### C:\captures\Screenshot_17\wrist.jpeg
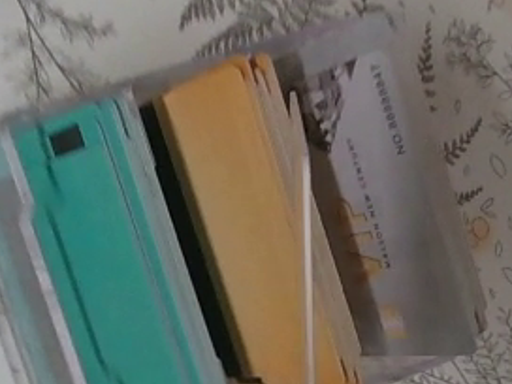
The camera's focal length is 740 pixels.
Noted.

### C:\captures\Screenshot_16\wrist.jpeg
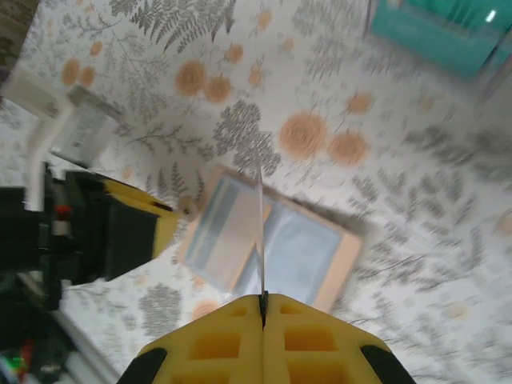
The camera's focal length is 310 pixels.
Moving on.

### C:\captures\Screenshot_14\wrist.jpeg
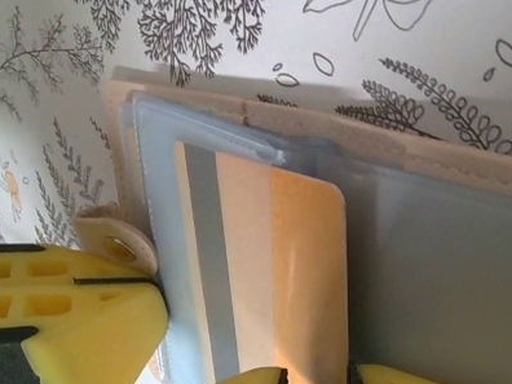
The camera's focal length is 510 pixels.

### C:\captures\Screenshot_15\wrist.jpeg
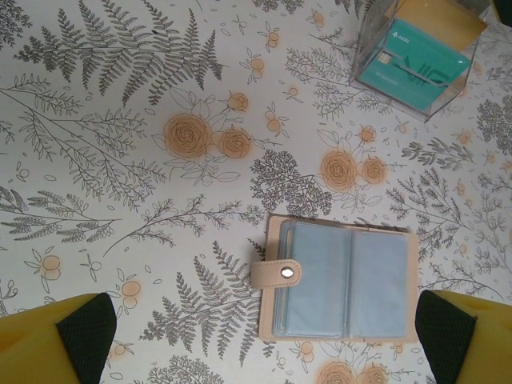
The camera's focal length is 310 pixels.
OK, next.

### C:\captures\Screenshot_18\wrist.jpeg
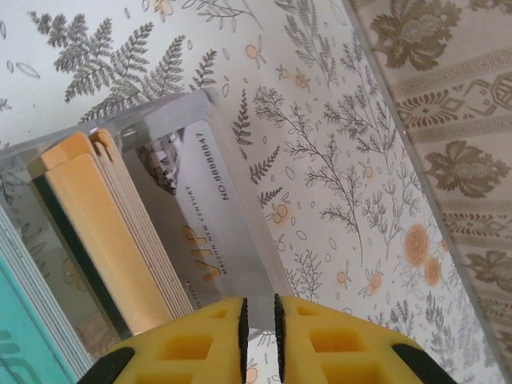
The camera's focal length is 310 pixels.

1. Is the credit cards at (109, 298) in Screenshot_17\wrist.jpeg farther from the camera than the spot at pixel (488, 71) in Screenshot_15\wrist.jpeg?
No.
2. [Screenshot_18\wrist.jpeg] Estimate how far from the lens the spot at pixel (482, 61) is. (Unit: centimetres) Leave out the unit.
23.5
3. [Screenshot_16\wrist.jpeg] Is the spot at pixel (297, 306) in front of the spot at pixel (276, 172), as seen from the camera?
Yes.
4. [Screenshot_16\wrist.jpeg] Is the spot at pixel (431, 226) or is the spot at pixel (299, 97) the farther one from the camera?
spot at pixel (299, 97)
